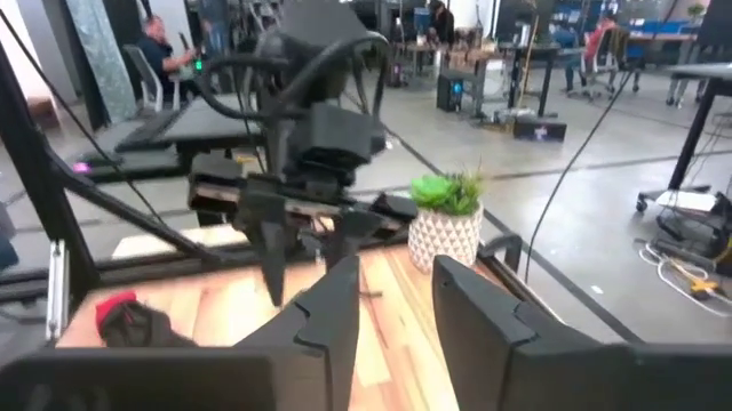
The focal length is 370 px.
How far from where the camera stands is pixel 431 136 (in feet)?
14.874

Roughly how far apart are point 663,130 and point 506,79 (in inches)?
79.22

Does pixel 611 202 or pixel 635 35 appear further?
pixel 635 35

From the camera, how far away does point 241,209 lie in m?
0.268

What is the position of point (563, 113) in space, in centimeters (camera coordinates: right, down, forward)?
(282.6, -133.8, 519.0)

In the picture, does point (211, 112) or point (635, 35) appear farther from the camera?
point (635, 35)

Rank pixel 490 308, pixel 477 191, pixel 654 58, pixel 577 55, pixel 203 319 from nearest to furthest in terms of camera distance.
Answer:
pixel 490 308, pixel 203 319, pixel 477 191, pixel 577 55, pixel 654 58

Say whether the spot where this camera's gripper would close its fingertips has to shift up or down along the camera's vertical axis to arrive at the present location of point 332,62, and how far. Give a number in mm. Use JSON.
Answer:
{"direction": "up", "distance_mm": 126}

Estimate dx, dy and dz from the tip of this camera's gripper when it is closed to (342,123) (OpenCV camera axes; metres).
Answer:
(-0.025, -0.078, 0.150)

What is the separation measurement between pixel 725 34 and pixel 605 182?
53.94 inches

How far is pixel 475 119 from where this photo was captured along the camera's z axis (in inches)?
202.36

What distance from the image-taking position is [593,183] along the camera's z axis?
3.171 metres

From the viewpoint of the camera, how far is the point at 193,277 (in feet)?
2.269

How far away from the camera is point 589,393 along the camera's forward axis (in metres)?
0.044

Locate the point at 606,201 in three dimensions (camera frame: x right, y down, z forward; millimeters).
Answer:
(1897, -53, 2859)

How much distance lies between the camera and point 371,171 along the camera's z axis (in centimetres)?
354.2

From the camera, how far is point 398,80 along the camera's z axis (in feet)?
22.711

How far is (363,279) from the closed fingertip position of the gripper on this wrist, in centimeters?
58.7

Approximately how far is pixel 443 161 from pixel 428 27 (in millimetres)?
3144

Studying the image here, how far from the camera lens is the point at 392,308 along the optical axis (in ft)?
2.009

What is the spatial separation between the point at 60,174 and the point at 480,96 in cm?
531.8

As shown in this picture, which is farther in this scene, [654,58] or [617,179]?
[654,58]

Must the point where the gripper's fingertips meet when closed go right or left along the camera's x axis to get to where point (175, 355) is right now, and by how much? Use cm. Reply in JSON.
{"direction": "left", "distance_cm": 2.8}

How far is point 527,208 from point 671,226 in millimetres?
867

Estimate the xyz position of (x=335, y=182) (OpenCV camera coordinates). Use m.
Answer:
(-0.022, -0.021, 0.297)

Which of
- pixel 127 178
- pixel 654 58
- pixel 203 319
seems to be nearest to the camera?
pixel 203 319

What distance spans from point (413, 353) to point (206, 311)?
0.345 metres
